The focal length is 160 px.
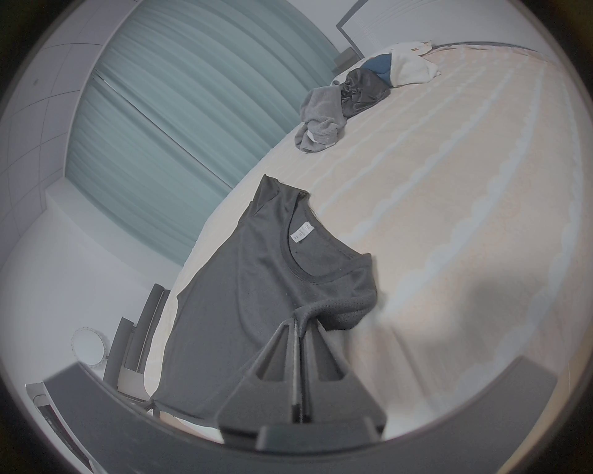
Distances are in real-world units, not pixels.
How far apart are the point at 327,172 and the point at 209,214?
183.4cm

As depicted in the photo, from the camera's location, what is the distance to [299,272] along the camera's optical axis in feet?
0.599

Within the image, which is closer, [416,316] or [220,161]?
[416,316]

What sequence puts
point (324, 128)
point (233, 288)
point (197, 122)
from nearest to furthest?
point (233, 288) < point (324, 128) < point (197, 122)

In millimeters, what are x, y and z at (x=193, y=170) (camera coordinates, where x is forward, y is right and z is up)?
(1403, -1064, 689)

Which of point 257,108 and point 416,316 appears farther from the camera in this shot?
point 257,108

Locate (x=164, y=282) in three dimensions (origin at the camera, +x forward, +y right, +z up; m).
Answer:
(1.859, -1.916, -0.663)

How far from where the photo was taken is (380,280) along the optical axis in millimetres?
118

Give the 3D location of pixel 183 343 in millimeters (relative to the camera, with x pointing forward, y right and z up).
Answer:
(275, -258, -243)

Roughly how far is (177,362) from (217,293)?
8.12 inches

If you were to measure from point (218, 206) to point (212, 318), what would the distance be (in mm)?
1296

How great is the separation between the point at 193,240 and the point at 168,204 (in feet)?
1.943

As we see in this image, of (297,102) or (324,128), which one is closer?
(324,128)

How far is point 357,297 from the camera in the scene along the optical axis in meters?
0.108

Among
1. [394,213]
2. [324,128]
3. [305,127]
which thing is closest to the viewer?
[394,213]

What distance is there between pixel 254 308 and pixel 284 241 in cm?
10.2

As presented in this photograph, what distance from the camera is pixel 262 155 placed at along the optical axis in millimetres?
1415

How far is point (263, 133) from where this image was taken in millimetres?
1300

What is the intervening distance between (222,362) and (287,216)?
0.800 ft

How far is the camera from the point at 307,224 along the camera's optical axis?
22.2 centimetres

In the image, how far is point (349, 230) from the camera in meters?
0.170

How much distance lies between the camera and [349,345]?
103 mm

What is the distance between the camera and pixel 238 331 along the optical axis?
19.4 centimetres
